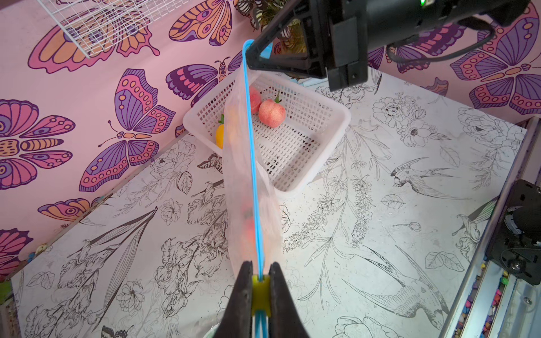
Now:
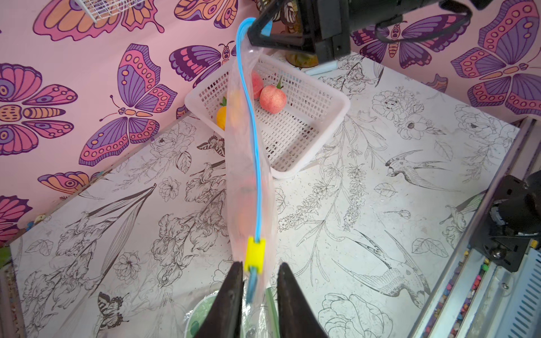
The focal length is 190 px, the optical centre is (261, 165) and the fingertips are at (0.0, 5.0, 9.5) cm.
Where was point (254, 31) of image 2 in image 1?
[253, 53]
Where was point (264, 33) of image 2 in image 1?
[264, 55]
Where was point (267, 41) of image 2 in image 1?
[268, 65]
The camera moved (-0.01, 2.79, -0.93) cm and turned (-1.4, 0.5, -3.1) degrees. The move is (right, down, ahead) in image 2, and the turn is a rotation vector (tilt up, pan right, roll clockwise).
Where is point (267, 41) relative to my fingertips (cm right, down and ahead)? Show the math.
In image 1: (268, 65)
Lens distortion: small, but non-square pixels can throw off triangulation
Depth by eye ≈ 20.9 cm
Right of the camera ≈ 0.7 cm
Down from the camera ≈ -12.8 cm
Offset = (right, down, depth) - fingertips = (0.7, -12.8, 20.9) - (0.0, 5.0, 9.5) = (0.7, -17.8, 11.4) cm
Between the fingers? no
